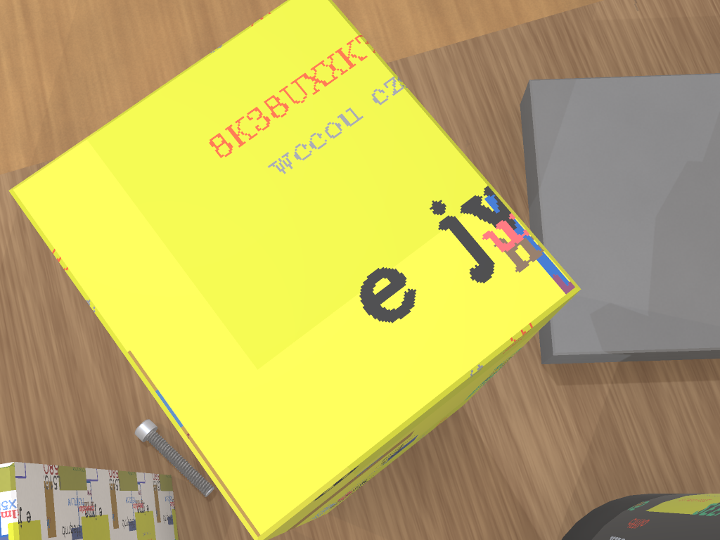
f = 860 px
the depth at the bolt at <172, 455> (inches)?
approx. 12.8 inches
What depth would a depth sensor at the camera report for the box at <294, 261> (inches)?
approx. 5.6 inches
depth from camera for the point at <314, 26>
(Unit: inches)
approx. 6.1 inches
how far away is the point at <559, 122> from the camera in this shot
(Unit: inches)
approx. 13.3 inches
Distance of the bolt at <172, 455> relative to the box at <294, 261> (inches)?
approx. 8.1 inches
Could you estimate how far the point at <310, 451> is from the camera (inches)?
approx. 5.3 inches
